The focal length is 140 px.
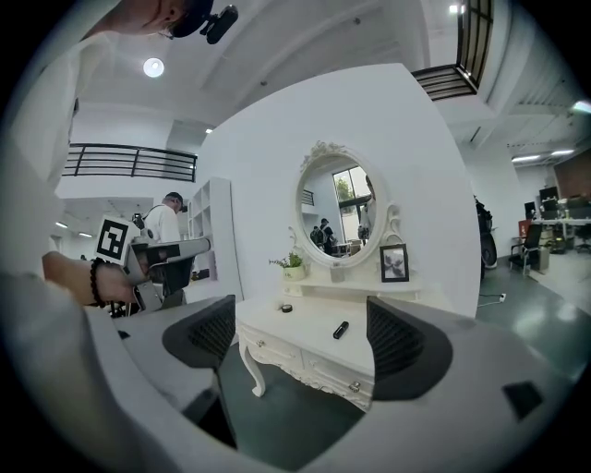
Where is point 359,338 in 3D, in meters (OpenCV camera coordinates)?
(0.187, 0.320, 0.338)

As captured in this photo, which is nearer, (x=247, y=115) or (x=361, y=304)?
(x=361, y=304)

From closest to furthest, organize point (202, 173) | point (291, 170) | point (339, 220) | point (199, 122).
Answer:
point (339, 220), point (291, 170), point (202, 173), point (199, 122)

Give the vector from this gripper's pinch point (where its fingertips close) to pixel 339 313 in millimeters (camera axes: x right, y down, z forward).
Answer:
(178, 279, 400)

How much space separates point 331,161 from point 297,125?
44.4cm

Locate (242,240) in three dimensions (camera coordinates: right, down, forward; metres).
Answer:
(-0.569, 0.093, 1.397)

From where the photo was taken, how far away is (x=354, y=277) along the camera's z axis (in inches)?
25.86

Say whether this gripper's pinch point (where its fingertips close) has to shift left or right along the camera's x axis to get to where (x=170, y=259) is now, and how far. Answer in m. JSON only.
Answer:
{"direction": "left", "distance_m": 0.189}

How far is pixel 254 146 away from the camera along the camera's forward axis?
1225 mm

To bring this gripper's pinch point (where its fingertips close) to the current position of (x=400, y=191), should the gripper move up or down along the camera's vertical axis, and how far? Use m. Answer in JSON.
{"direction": "up", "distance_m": 0.236}

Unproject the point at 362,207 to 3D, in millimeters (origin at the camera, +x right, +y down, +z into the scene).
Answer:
(330, -123, 663)

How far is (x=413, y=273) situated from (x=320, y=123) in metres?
0.988

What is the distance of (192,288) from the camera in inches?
42.55

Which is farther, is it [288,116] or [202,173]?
[202,173]

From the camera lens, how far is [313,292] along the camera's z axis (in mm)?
745

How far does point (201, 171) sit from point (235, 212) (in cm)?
195.2

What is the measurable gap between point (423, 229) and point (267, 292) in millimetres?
1201

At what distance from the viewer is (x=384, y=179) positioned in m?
0.577

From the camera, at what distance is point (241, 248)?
4.653 ft

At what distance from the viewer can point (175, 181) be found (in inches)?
99.50

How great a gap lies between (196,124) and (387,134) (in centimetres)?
483.9

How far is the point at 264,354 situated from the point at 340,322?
1.223ft

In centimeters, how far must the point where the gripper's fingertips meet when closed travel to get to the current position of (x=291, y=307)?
58.2

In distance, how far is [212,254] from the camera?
4.429 ft

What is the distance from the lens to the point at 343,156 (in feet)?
2.215

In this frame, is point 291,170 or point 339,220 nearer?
point 339,220

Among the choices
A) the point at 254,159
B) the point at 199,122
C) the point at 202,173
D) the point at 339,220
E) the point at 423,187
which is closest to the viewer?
the point at 423,187
